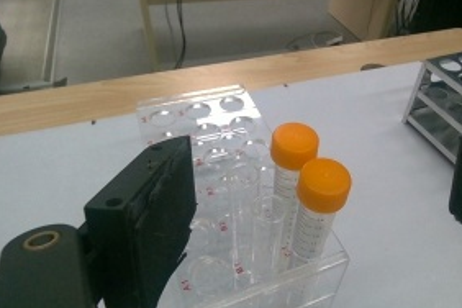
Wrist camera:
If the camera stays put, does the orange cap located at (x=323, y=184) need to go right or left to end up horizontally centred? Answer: left
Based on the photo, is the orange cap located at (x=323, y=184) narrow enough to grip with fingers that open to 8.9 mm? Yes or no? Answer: no
